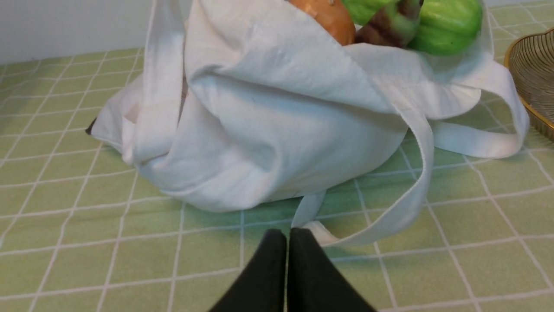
Prompt: Going by depth from the camera, is the spot at (340, 175) the nearer one relative to the spot at (381, 177)? Answer yes or no.
Response: Yes

Prompt: Please report the distance between the lens and the spot at (111, 130).
Response: Approx. 0.327 m

Prompt: What's the z-distance of the spot at (102, 114) from the camera?
Response: Approx. 0.336 m

Prompt: What's farther from the viewpoint: the spot at (481, 237) or the spot at (215, 41)?
Response: The spot at (481, 237)

Prompt: What's the camera's distance to the spot at (339, 31)?
Response: Approx. 0.245 m

Prompt: Estimate the true distance between the spot at (102, 114) and the spot at (339, 31).
Response: Approx. 0.214 m

Prompt: How long would a straight line from the spot at (381, 177) to the spot at (481, 237) be?
Response: Approx. 0.086 m

